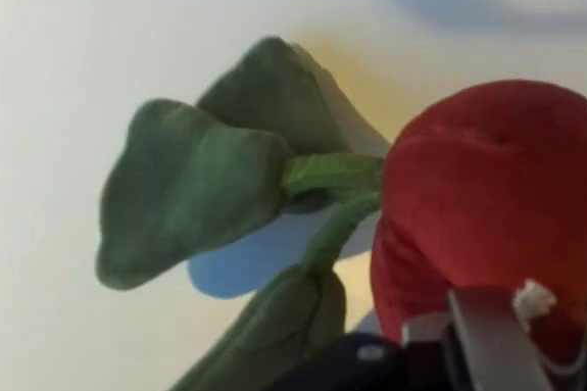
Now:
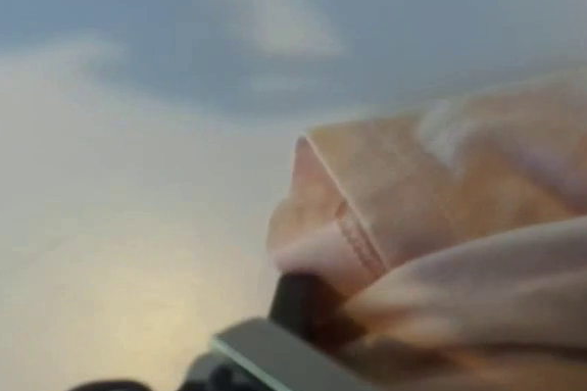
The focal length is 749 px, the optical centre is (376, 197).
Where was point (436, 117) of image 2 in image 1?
out of view
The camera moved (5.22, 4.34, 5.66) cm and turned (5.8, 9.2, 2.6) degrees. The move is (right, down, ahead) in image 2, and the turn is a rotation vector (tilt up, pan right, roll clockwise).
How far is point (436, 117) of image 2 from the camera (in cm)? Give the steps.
Match in image 1: out of view, so can't triangulate
Depth by eye: about 17.2 cm
